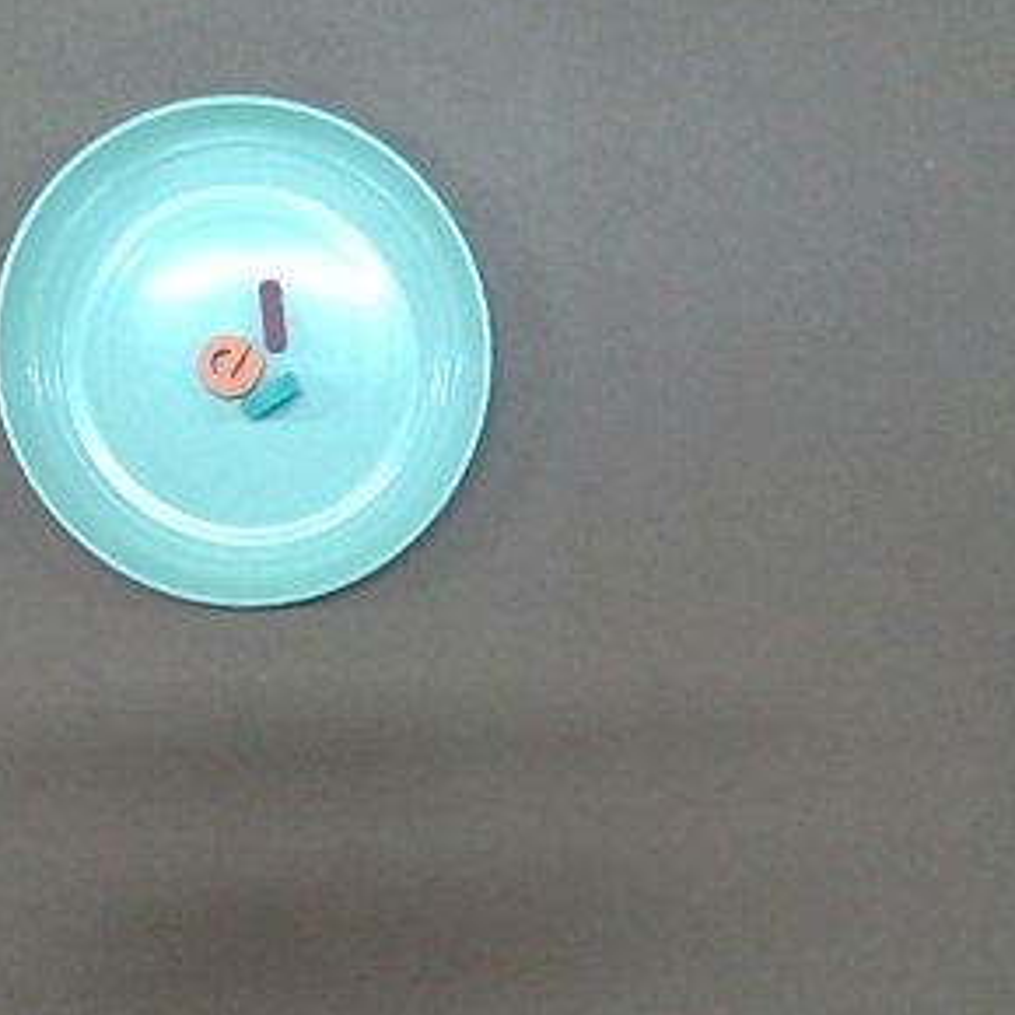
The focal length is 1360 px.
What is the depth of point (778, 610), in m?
0.586
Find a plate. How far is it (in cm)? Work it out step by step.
Position in the image: (141, 257)
Edge pixels: (241, 96), (241, 603)
Size in the image = 603 − 96 = 507 px
Real size ≈ 19.8 cm
Distance from the camera = focal length × real size ÷ size in the image = 1360 × 19.8 ÷ 507 = 53.1 cm
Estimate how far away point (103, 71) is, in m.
0.538
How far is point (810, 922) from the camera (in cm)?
61.3
